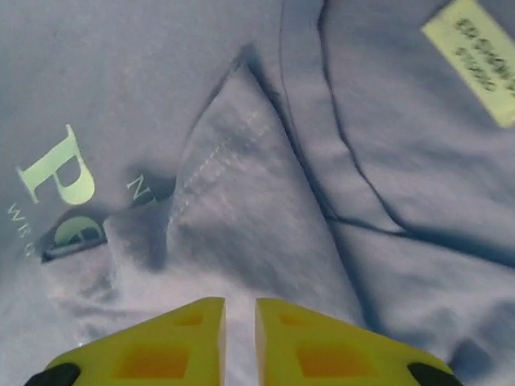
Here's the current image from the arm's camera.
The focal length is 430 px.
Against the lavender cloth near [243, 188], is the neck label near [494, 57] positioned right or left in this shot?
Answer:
right
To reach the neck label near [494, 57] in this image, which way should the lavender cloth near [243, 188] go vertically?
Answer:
up
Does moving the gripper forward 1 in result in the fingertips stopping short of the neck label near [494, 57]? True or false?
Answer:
true
